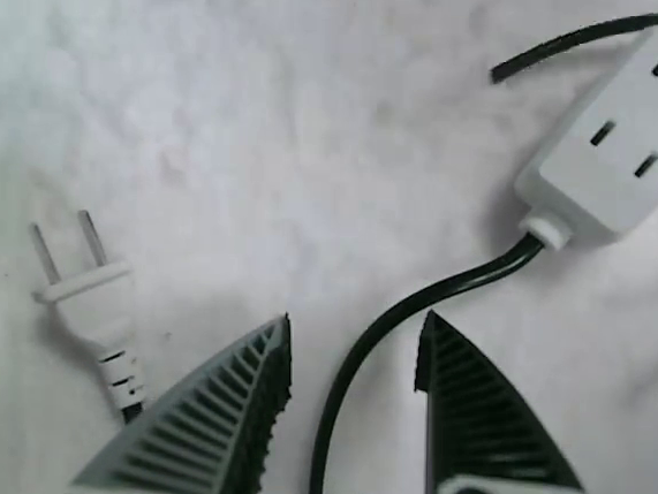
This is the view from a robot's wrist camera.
What's the camera's distance to pixel <341, 475>? Round it.

5 inches

Measure how far the two-prong plug at <87, 290> and pixel <341, 475> are from each other. Round it.

3 inches

How far is the two-prong plug at <87, 290> from where the picture was taken? Round it.

5 inches

Which is the closer of the two, pixel <471, 9> or the socket block at <615, 150>?

the socket block at <615, 150>

How far is pixel <460, 431> away from the socket block at <615, 150>? Round it.

3 inches

